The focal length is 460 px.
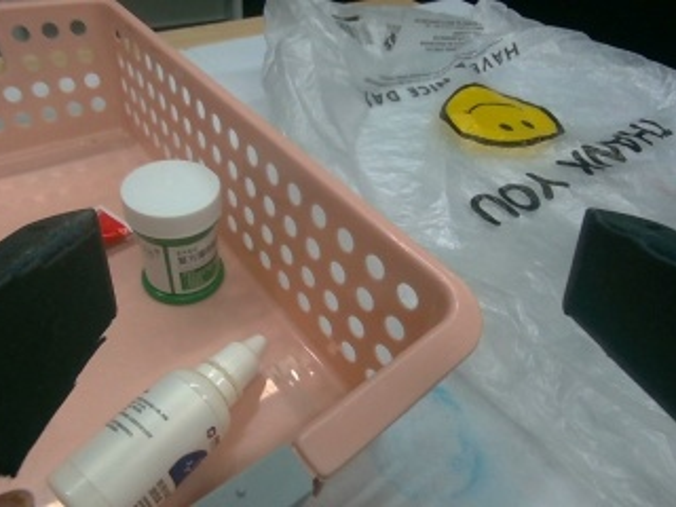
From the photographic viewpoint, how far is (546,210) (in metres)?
0.30

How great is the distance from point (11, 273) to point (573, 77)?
1.745 ft

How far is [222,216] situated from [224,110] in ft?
0.19

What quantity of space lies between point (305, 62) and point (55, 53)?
6.87 inches

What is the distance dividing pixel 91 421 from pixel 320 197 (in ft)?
0.40

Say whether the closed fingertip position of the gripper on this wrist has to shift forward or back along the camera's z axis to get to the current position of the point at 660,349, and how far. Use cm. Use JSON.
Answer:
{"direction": "back", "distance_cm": 4.0}

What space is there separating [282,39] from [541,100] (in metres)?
0.24

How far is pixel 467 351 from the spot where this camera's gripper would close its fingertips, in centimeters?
4.4

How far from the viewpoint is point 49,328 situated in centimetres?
6.5

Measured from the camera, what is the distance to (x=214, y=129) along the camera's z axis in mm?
206

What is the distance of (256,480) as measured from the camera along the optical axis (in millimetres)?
86

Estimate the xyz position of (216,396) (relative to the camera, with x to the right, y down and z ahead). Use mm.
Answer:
(-42, 49, 156)

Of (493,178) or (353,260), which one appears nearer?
(353,260)

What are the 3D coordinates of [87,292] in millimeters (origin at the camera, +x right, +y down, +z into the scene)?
(-42, 7, 74)

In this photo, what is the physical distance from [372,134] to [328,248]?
0.640 feet

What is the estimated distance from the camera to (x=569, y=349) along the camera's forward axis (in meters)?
0.23

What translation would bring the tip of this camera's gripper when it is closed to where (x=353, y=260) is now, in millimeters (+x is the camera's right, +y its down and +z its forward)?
(5, 7, 51)

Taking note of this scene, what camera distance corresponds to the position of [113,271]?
22.1 centimetres

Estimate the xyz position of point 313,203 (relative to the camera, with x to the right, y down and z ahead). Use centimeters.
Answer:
(-0.9, -1.8, 16.6)

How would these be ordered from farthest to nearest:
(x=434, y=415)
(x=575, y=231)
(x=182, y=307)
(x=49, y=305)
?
(x=575, y=231), (x=182, y=307), (x=434, y=415), (x=49, y=305)

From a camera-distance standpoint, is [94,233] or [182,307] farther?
[182,307]

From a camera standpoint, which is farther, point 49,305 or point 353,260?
point 353,260

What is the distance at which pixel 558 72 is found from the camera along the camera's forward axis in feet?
1.55

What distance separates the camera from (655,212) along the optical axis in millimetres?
317

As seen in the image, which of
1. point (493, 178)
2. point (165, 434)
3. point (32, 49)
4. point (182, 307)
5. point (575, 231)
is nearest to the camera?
point (165, 434)

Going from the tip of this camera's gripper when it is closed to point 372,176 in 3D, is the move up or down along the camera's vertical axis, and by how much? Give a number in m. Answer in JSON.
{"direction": "up", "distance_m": 0.047}

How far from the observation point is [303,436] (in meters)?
0.09
